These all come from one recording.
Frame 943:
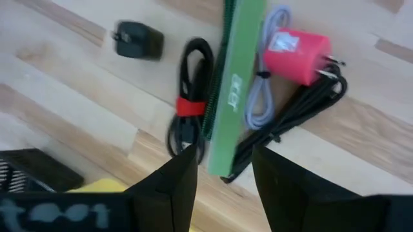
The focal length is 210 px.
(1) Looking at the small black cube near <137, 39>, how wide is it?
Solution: 3 centimeters
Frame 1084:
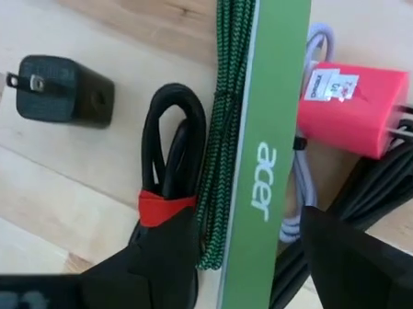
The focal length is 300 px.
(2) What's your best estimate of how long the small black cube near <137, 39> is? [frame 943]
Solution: 5 centimeters
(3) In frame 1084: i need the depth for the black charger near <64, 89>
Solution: 14 centimeters
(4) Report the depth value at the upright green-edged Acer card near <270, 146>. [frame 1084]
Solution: 9 centimeters
